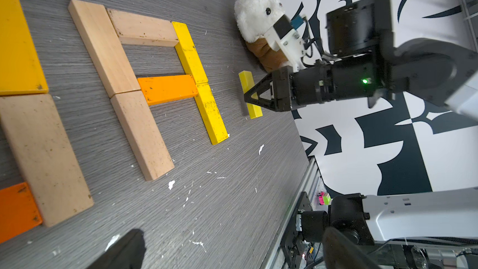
The approach-axis offset between the TCP and the yellow plank at <247, 79> is 33.6cm.
The approach-axis offset between the TCP and the tan plank at <30, 121> is 6.0cm.
To point straight at the orange block at <171, 88>, the robot's hand shifts in its camera picture up.
Along the tool axis, the yellow block at <8, 26> sits beyond the tool tip by 9.2cm.
In the photo, the yellow plank at <247, 79> is found to the right of the gripper.
